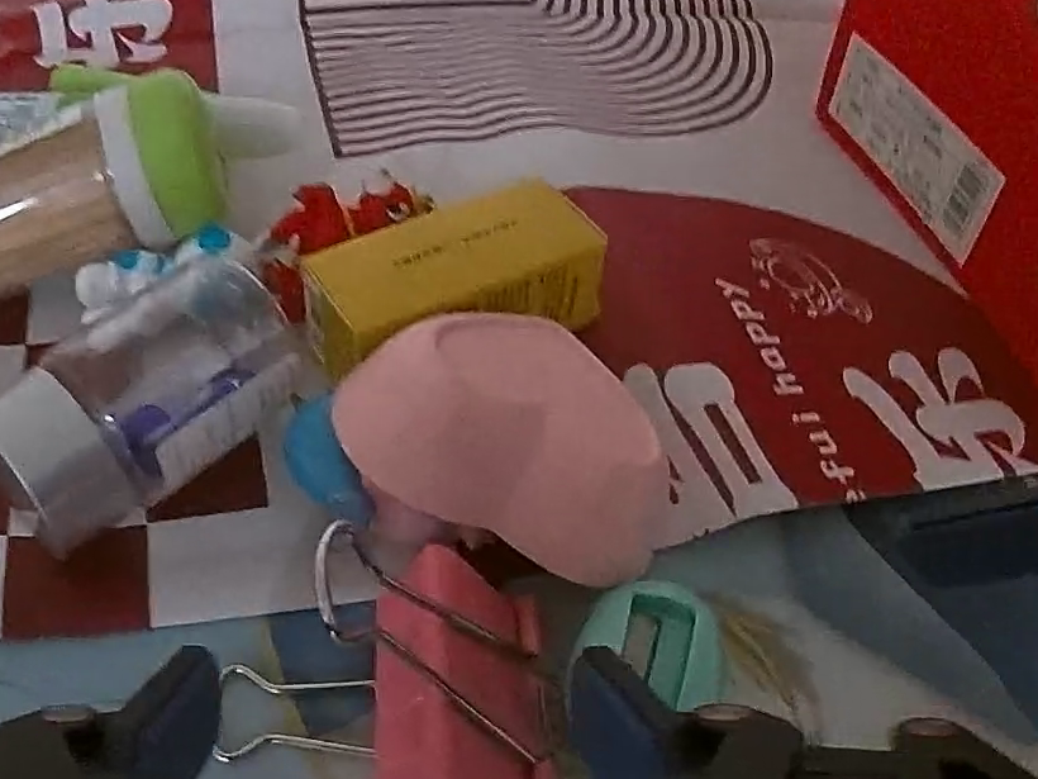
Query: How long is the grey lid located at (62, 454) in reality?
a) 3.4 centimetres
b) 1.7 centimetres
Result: a
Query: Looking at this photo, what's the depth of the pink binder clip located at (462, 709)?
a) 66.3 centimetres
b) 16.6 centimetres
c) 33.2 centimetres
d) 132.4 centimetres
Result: b
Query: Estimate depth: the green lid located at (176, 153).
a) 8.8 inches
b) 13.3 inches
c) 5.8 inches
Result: a
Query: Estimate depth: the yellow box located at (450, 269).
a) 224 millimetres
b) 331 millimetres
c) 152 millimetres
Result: a
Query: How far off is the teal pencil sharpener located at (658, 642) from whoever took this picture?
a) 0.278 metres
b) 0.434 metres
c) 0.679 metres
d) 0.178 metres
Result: d
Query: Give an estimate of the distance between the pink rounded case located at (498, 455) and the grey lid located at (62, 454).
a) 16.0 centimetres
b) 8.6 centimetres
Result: b
